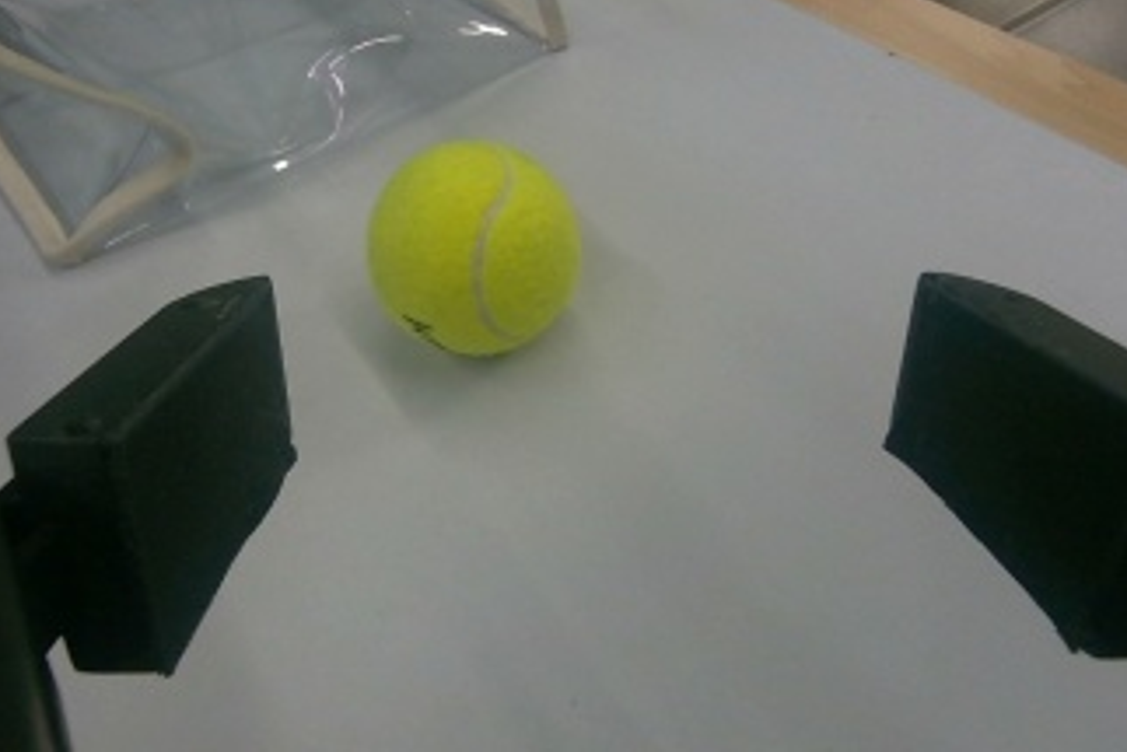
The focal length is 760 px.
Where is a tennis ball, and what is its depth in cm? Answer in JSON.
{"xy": [474, 232], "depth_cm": 21.4}
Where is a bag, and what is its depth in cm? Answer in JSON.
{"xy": [166, 50], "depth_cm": 38.5}
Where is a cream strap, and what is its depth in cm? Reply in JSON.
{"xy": [61, 243], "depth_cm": 28.5}
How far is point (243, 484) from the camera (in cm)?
8.8
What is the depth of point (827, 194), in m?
0.301
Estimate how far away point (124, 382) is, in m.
0.074
